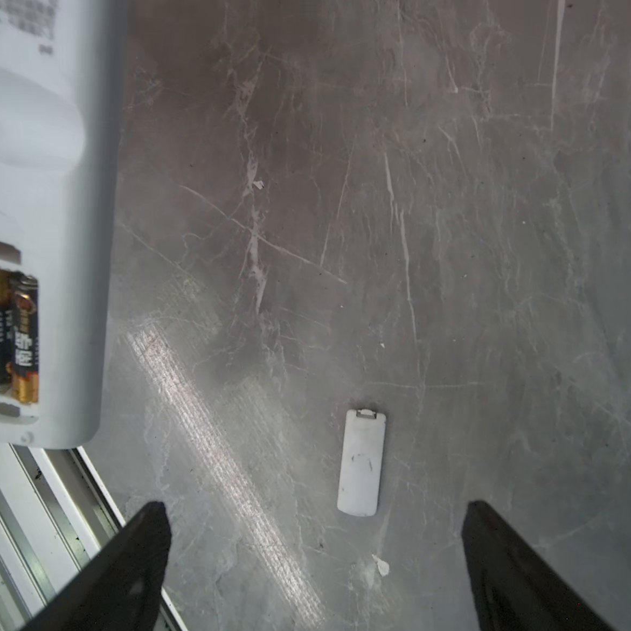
Side to side, the width of the small white battery cover at pixel (359, 464) is about 2.5 centimeters.
Looking through the camera, the tiny white chip at pixel (382, 567) is about 22.5 centimeters away.
Looking through the camera, the small white battery cover at pixel (359, 464) is about 22.6 centimeters away.
The real-world distance between the tiny white chip at pixel (382, 567) and the small white battery cover at pixel (359, 464) is approximately 6.1 centimeters.
